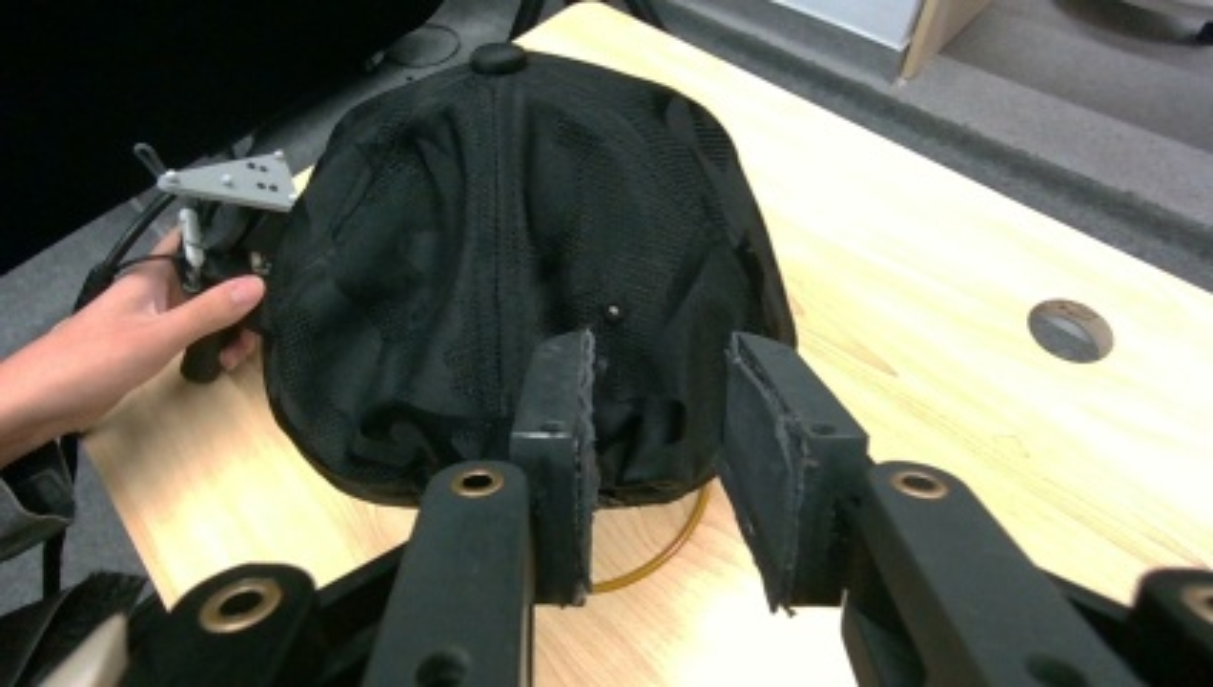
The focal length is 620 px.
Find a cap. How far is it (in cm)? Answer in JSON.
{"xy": [519, 259], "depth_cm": 15.9}
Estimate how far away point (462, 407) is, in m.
0.157
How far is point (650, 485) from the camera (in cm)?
18.4
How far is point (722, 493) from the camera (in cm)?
36.7
